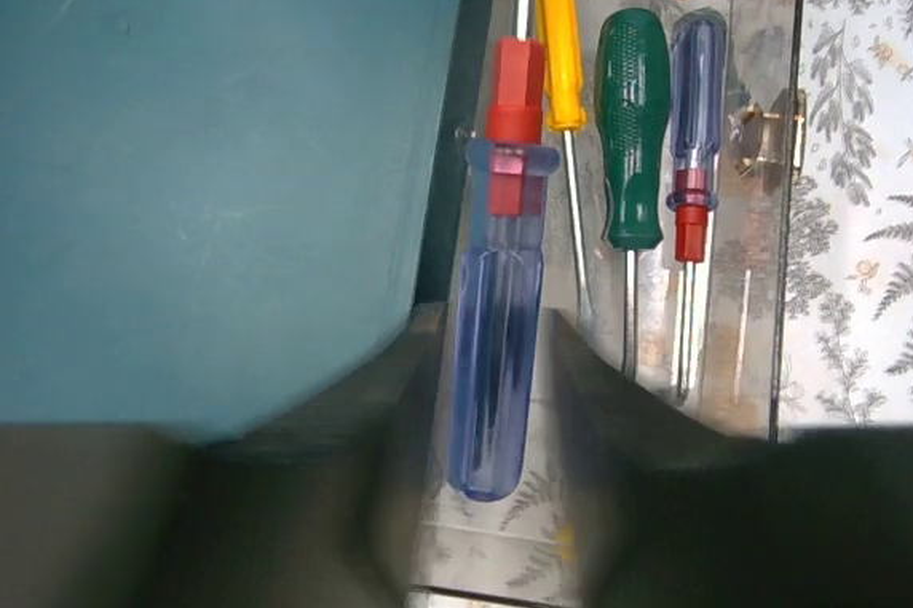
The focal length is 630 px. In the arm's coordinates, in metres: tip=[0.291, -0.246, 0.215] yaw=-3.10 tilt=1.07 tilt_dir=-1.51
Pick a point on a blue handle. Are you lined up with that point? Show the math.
Blue handle: at (497, 272)
Going straight down, the gripper lands at: (492, 320)
Offset right in the picture: about 0.001 m
Offset up in the picture: about 0.010 m
Picture right, in the arm's axes = (cos(yaw), sin(yaw)) = (cos(-3.10), sin(-3.10)) = (-0.999, -0.042)
Picture up, in the arm's axes = (-sin(yaw), cos(yaw)) = (0.042, -0.999)
Move = offset right * picture right + offset up * picture up = 0.001 * (-0.999, -0.042) + 0.010 * (0.042, -0.999) = (-0.001, -0.010) m
Target = tip + move = (0.291, -0.246) + (-0.001, -0.010) = (0.290, -0.256) m
Length of the move = sqrt((-0.001)^2 + (-0.010)^2) = 0.010 m
Lined up (within 0.02 m)? 0.010 < 0.02, so yes
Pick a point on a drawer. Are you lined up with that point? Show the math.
Drawer: at (765, 0)
Going straight down, the gripper lands at: (492, 320)
Offset right in the picture: about 0.150 m
Offset up in the picture: about 0.202 m
Picture right, in the arm's axes = (cos(yaw), sin(yaw)) = (cos(-3.10), sin(-3.10)) = (-0.999, -0.042)
Picture up, in the arm's axes = (-sin(yaw), cos(yaw)) = (0.042, -0.999)
Move = offset right * picture right + offset up * picture up = 0.150 * (-0.999, -0.042) + 0.202 * (0.042, -0.999) = (-0.141, -0.208) m
Target = tip + move = (0.291, -0.246) + (-0.141, -0.208) = (0.150, -0.454) m
Length of the move = sqrt((-0.141)^2 + (-0.208)^2) = 0.251 m
Lined up (within 0.02 m)? 0.251 >= 0.02, so no
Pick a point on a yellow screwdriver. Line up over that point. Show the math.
Yellow screwdriver: at (559, 39)
Going straight down, the gripper lands at: (492, 320)
Offset right in the picture: about 0.022 m
Offset up in the picture: about 0.122 m
Picture right, in the arm's axes = (cos(yaw), sin(yaw)) = (cos(-3.10), sin(-3.10)) = (-0.999, -0.042)
Picture up, in the arm's axes = (-sin(yaw), cos(yaw)) = (0.042, -0.999)
Move = offset right * picture right + offset up * picture up = 0.022 * (-0.999, -0.042) + 0.122 * (0.042, -0.999) = (-0.017, -0.123) m
Target = tip + move = (0.291, -0.246) + (-0.017, -0.123) = (0.274, -0.369) m
Length of the move = sqrt((-0.017)^2 + (-0.123)^2) = 0.124 m
Lined up before moving (within 0.02 m)? 0.124 >= 0.02, so no
